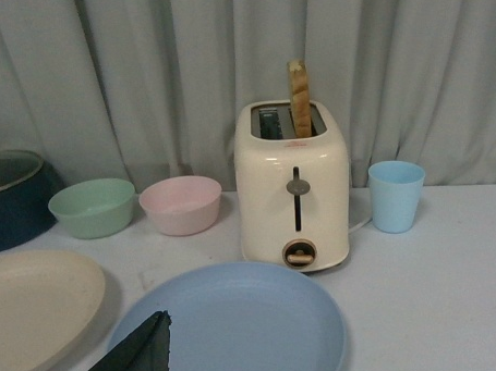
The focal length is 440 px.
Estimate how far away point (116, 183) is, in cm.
67.5
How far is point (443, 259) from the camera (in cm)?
55.9
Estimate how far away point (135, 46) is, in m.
0.580
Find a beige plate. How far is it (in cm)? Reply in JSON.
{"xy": [19, 308], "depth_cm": 48.6}
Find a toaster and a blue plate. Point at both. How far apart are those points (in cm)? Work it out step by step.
Toaster: at (292, 181), depth ~ 45.6 cm
Blue plate: at (258, 331), depth ~ 44.8 cm
Difference across the image ~ 16.0 cm
Depth difference = 45.6 - 44.8 = 0.8 cm
Distance = sqrt(difference across the image**2 + depth difference**2) = sqrt(16.0**2 + 0.8**2) = 16.0 cm
